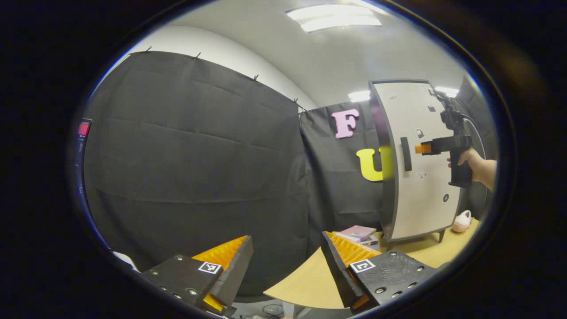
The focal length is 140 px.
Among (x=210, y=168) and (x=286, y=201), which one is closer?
(x=210, y=168)

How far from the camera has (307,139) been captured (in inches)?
53.85

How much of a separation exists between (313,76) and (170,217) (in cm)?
299.7

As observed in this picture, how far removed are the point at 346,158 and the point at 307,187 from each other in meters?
0.458

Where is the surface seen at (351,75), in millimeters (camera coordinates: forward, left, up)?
(1984, -1315, 1873)

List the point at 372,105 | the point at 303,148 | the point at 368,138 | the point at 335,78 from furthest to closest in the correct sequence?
1. the point at 335,78
2. the point at 303,148
3. the point at 368,138
4. the point at 372,105

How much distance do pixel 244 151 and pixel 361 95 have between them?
295.4 cm

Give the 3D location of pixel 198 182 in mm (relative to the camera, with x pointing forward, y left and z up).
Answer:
(576, 399, -111)

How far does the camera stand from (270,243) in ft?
2.800

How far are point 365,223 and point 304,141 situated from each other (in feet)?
3.409

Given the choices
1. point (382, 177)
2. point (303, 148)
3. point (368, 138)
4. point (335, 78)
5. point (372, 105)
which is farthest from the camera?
point (335, 78)

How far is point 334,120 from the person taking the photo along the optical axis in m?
1.334

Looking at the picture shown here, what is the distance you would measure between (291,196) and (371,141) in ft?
2.935

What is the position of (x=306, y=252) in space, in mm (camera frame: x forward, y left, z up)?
(1091, -224, -994)

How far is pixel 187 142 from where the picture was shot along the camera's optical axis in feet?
1.812

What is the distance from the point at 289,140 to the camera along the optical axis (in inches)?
49.63

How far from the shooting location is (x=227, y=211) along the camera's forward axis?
67.4cm

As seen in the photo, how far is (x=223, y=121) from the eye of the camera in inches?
28.77

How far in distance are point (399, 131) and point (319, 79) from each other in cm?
255.0

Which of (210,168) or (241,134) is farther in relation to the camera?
(241,134)

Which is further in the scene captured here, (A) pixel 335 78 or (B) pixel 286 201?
(A) pixel 335 78

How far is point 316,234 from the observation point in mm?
1100

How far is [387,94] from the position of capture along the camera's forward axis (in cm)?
44.5
